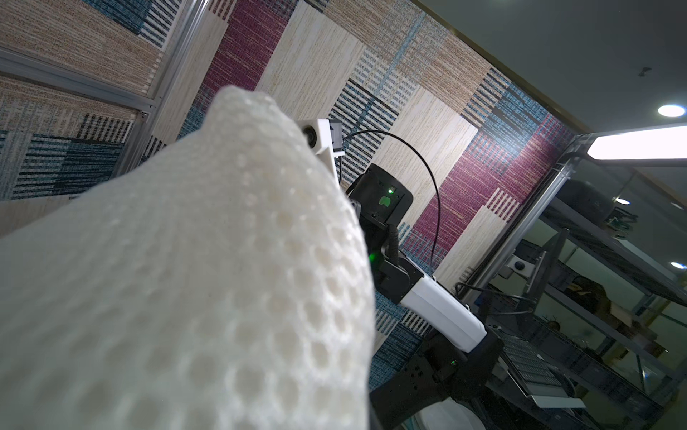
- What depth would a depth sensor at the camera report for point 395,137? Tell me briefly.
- Approximately 63.7 cm.
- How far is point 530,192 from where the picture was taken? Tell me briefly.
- Roughly 67.0 cm from the viewpoint.
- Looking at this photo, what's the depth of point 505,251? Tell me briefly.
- About 68.1 cm.
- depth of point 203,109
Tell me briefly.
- Estimated at 65.2 cm.
